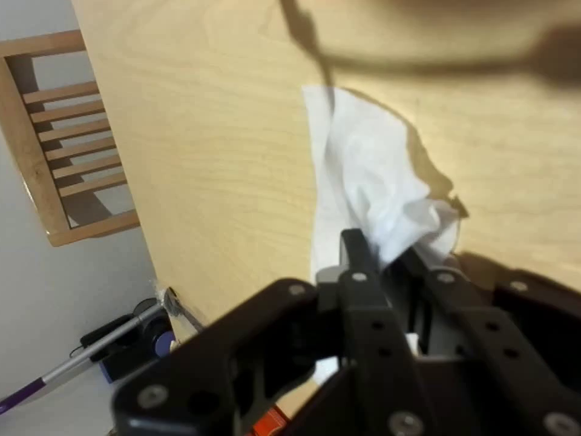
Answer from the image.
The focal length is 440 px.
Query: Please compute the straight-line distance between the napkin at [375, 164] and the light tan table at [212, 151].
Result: 179 mm
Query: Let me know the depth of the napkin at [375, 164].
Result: 161 mm
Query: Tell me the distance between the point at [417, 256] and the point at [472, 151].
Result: 37 mm
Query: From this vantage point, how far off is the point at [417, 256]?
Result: 145 mm
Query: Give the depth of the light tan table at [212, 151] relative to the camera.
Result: 315 mm
